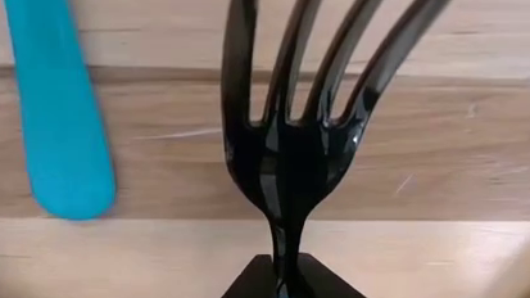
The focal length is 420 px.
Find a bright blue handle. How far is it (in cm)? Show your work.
Location: (62, 126)
Edges: (20, 97), (90, 84)
Size in pixels = sqrt((90 - 20)^2 + (97 - 84)^2) = 71 px
True size ≈ 1.4 cm
Distance from the camera = focal length * true size / size in pixels = 420 * 1.4 / 71 = 8.3 cm
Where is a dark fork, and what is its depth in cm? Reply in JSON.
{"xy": [290, 154], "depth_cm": 8.7}
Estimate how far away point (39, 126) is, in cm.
8.9
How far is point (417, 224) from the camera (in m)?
0.125
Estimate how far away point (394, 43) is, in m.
0.081
